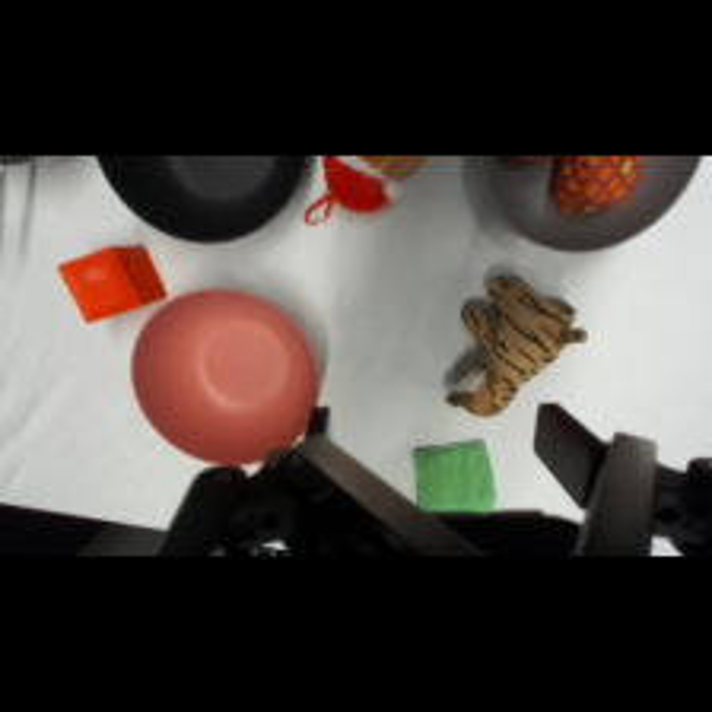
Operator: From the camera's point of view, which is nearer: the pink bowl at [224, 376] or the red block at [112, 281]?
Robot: The red block.
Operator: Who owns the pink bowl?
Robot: Can't tell from the photo.
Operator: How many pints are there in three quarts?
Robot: There are six pints in three quarts.
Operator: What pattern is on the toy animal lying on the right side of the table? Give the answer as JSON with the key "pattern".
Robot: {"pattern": "black stripes"}
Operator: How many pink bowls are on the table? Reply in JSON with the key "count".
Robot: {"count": 1}
